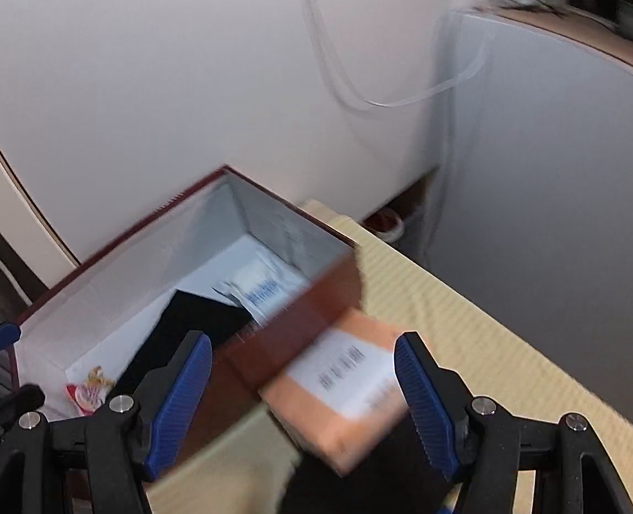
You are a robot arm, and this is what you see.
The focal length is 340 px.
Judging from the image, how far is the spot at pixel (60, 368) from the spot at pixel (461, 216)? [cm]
Approx. 75.4cm.

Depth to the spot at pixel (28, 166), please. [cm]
Approx. 19.9cm.

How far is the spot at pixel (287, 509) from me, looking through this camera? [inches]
Approx. 7.8in.

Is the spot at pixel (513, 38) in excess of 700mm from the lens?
Nope.

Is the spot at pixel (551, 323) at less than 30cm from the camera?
Nope.

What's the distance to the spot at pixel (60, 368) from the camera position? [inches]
Approx. 11.6in.

